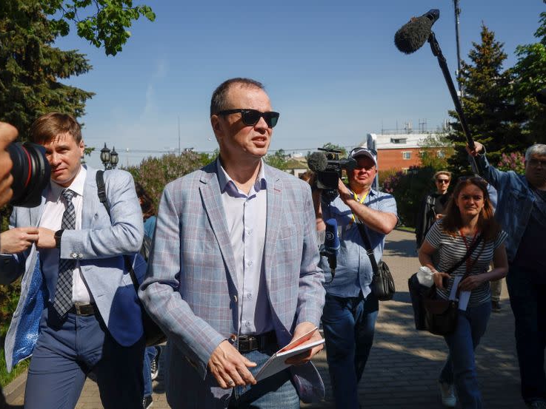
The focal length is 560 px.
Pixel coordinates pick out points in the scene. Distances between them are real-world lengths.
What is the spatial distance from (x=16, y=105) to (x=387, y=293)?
1089 cm

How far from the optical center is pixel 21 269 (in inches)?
123

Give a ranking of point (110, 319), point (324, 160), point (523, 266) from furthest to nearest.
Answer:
point (523, 266) > point (324, 160) > point (110, 319)

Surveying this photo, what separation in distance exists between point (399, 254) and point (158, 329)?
1461cm

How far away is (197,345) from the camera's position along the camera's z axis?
229cm

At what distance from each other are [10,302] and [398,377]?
20.3ft

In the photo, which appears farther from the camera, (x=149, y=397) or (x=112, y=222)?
(x=149, y=397)

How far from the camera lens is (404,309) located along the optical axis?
8962 mm

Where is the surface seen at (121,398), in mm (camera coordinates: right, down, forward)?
(-804, 1027, 2976)

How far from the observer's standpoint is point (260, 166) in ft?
9.19

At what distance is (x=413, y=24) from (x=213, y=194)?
192 cm

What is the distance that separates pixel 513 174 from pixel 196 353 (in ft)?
12.5

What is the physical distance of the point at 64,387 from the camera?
2.88m

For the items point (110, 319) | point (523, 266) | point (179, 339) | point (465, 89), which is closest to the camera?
point (179, 339)

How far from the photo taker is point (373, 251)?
4375 millimetres

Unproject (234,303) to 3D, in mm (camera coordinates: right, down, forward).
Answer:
(-170, 436, 2480)

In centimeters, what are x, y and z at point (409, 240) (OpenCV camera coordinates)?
(523, 136, 2174)

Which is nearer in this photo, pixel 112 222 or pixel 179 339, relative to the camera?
pixel 179 339

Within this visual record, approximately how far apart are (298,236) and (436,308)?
2038mm

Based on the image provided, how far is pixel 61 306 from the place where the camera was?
2904mm

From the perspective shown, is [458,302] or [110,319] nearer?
[110,319]

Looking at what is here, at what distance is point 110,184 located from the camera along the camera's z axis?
10.3ft

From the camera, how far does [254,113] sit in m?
2.61
